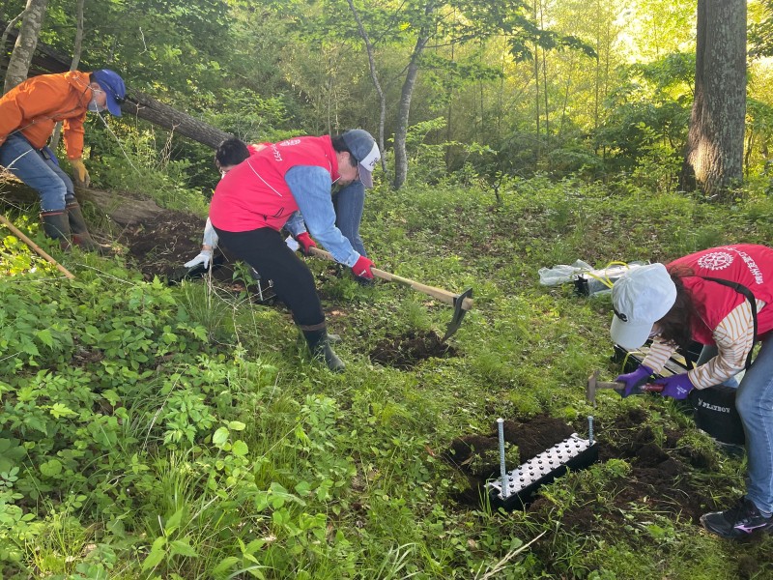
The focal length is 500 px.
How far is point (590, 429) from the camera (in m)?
2.854
